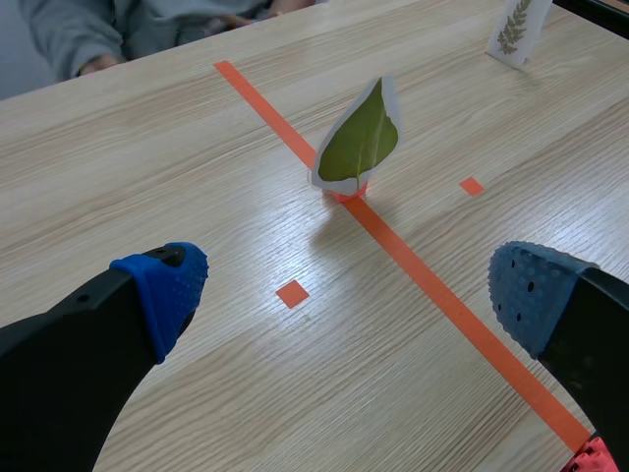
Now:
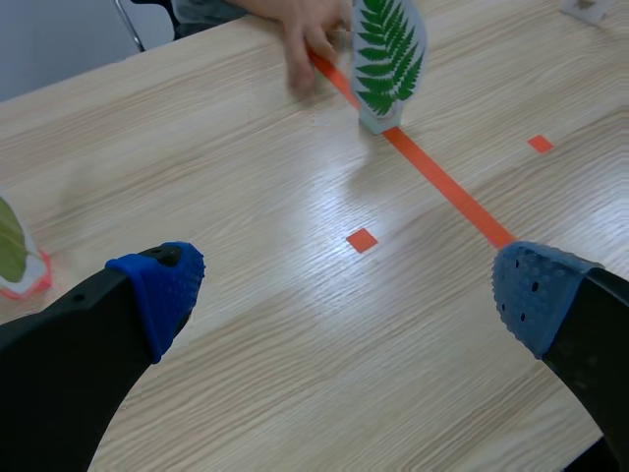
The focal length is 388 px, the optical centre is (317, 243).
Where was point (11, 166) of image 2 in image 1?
out of view
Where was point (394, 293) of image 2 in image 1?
[326, 351]
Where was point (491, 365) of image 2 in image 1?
[425, 426]
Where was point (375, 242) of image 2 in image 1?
[307, 295]
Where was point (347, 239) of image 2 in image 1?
[278, 292]
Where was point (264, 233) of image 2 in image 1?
hidden
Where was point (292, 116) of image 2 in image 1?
[222, 156]
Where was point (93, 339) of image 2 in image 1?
on the gripper
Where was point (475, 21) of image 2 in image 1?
[409, 59]
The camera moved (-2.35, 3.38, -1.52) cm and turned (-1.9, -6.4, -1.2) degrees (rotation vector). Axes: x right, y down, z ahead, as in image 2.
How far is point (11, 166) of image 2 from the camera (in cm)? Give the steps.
Match in image 1: out of view, so can't triangulate
Estimated depth ≈ 40.1 cm
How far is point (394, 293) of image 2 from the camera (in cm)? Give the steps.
Match in image 1: (326, 351)
Lens distortion: small
Without the rotation = (326, 351) rotated by (1.9, 6.4, 1.2) degrees = (367, 339)
Shift in y = 339 - 293 = 46 px
Pixels from centre = 339 - 243 = 96 px
Depth = (focal length · move down - pixels from centre · move ahead) / shift = (388 · 3.38 - 96 · (-1.52)) / 46 = (1311.44 - (-145.92)) / 46 = 1457.36 / 46 = 31.7 cm
